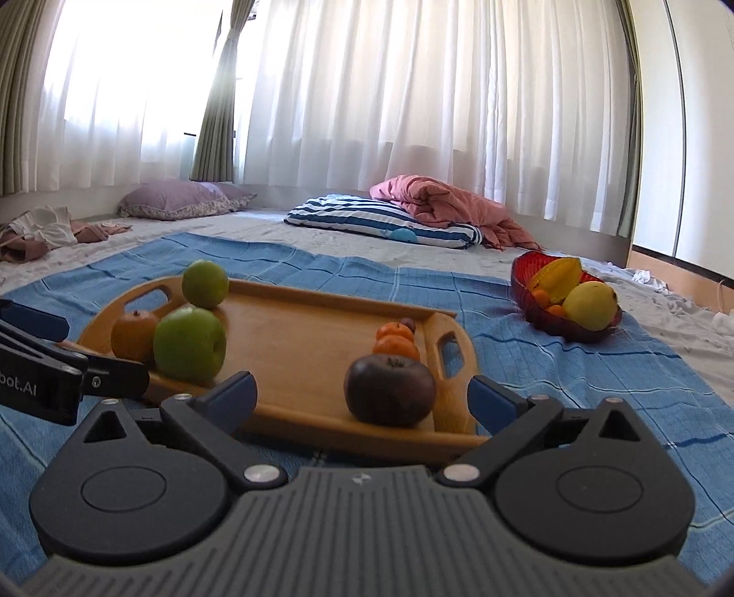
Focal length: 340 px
Let me know the depth of the point at (488,183). [meters] Roughly is fine. 1.6 m
The point at (190,28) is it farther from camera than the point at (457,413)? yes
I need to know: is the point at (357,348) over 0.6 m from the camera? no
What's the depth to the point at (341,69)? [meters] Roughly is fine. 1.5 m
Is the point at (340,20) more distant from the camera than 3 m? no
what depth is the point at (437,101) at
[meters] Roughly is fine. 1.5 m
